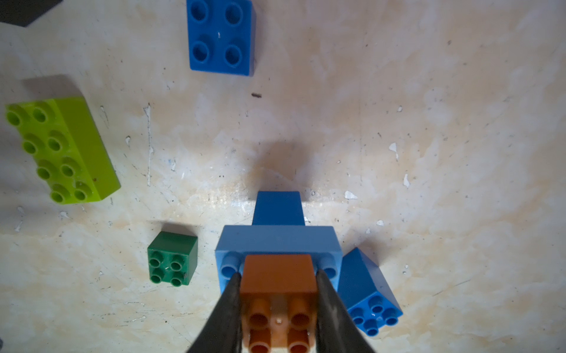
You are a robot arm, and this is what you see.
For alignment with the blue brick located at (221, 21), the direction of travel is left.
Taken left-right from the claw, the dark green square brick located at (172, 250) is located 8 cm to the left.
The dark green square brick located at (172, 250) lies ahead of the gripper tips, along the gripper axis, by 5 cm.
Along the camera's viewing axis, the orange-brown brick located at (278, 287) is 8 cm out.
Measured along the approach axis, the fingertips are short of the blue brick located at (221, 21) by 5 cm.
In the gripper's frame, the blue brick located at (221, 21) sits relative to its pointing line, up or down, at 11 cm up.
